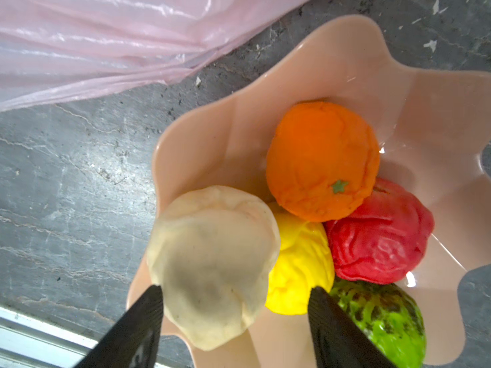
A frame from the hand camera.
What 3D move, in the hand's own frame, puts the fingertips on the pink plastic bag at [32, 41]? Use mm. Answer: Left 87 millimeters; up 90 millimeters; forward 49 millimeters.
